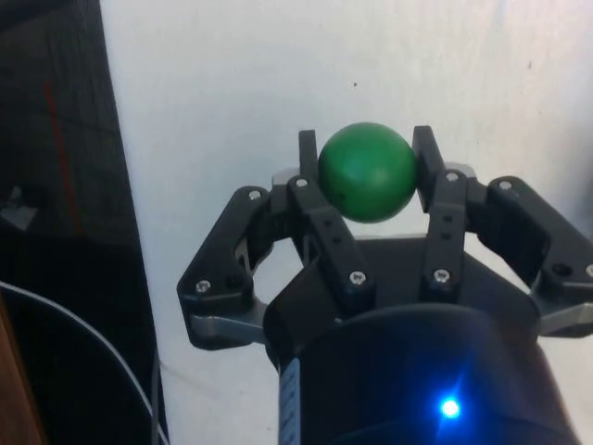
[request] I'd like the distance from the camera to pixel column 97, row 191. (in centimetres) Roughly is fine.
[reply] 151 cm.
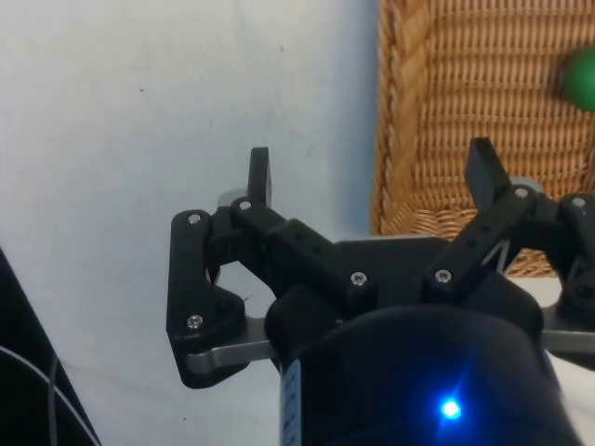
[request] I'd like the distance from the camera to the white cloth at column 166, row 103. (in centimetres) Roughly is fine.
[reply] 44 cm.
